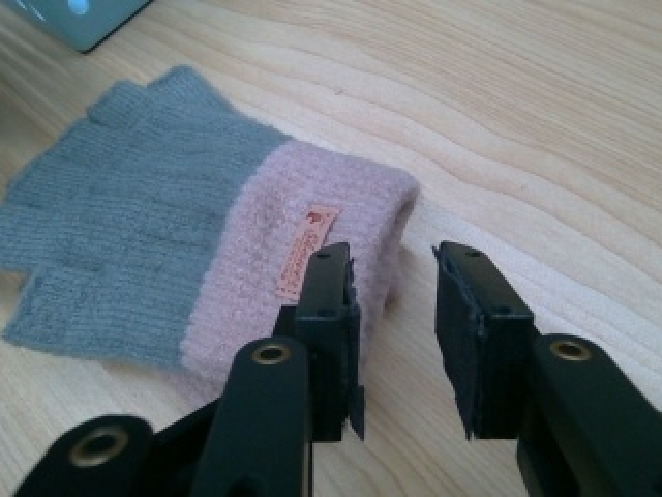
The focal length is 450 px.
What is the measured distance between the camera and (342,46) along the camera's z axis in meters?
0.216

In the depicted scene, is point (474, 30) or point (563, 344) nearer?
point (563, 344)

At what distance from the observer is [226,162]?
6.88 inches

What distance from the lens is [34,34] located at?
0.247m

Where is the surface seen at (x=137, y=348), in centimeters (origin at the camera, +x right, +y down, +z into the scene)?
(-6.3, 3.3, 15.1)

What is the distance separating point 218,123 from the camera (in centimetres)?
19.3

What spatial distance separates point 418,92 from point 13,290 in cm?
18.6

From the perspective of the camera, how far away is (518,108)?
0.188 meters

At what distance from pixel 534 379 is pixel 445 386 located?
0.084 metres

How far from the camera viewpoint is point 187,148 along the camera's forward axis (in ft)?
0.606

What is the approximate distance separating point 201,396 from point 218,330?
3.4 cm

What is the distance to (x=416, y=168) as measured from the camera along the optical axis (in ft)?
0.598

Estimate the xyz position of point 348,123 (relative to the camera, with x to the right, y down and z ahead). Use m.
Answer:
(0.008, -0.055, 0.196)

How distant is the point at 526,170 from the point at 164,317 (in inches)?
5.74

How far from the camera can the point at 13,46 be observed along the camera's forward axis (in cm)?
24.5

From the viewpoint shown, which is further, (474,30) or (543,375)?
(474,30)

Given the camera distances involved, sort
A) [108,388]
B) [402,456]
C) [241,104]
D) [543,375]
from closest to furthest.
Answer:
[543,375] → [402,456] → [108,388] → [241,104]

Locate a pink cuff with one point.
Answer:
[319, 222]
